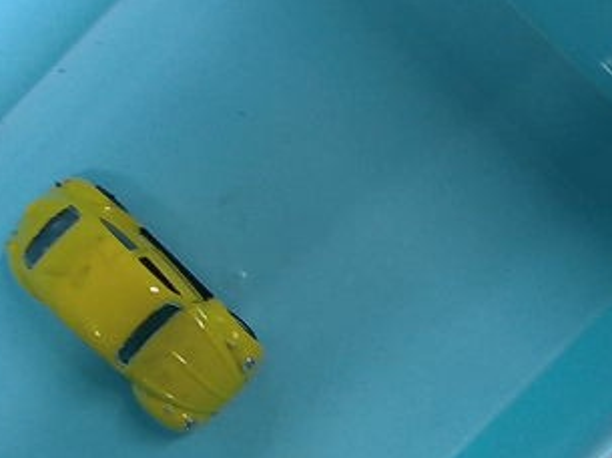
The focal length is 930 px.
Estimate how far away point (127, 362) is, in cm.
34.0
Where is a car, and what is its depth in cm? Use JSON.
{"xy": [81, 252], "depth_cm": 33.6}
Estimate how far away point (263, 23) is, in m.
0.364
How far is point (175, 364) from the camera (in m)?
0.340
